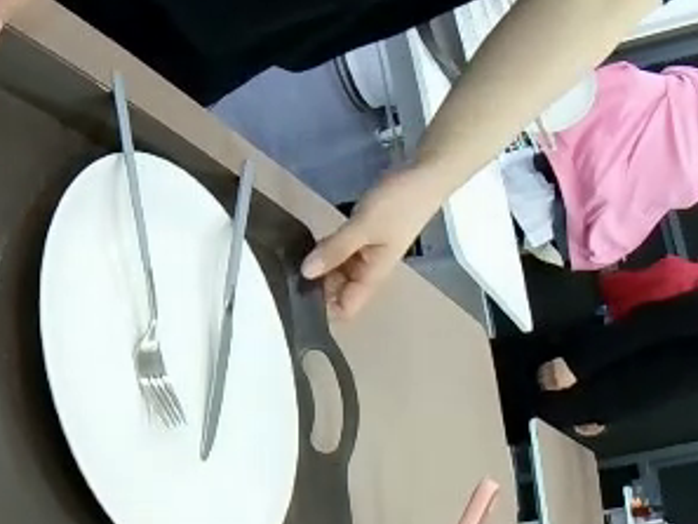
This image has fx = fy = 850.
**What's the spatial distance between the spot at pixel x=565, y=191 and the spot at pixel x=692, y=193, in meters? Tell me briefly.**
Straight line: 0.36m.

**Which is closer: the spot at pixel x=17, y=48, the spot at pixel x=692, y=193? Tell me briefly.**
That would be the spot at pixel x=17, y=48.

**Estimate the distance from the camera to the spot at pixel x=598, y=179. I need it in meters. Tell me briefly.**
About 2.17m.

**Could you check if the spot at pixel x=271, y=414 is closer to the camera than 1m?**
Yes.

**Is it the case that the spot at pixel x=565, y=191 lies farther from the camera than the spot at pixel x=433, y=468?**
Yes.

